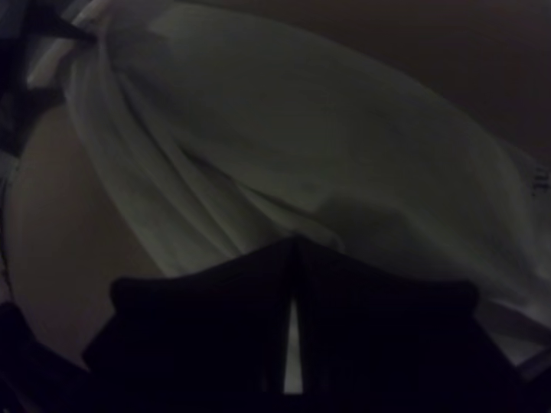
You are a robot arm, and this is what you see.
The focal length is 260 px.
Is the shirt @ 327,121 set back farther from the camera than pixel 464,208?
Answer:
Yep.
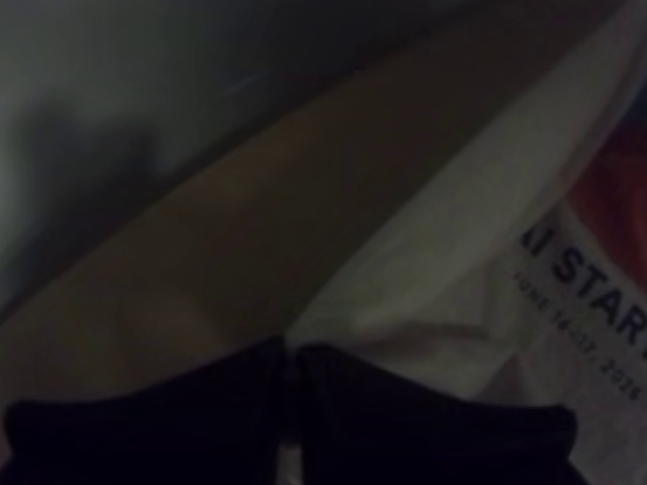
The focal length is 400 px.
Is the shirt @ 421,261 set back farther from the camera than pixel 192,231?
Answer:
Nope.
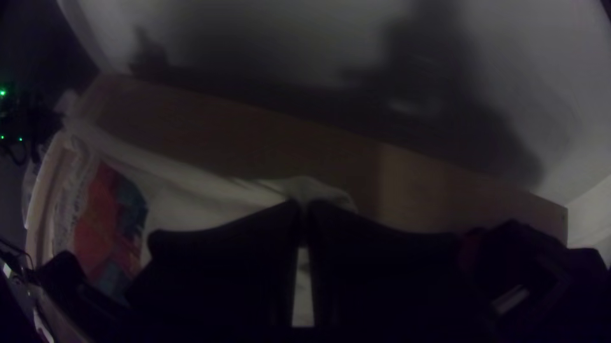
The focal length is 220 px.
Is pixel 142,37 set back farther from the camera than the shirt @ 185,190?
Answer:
Yep.
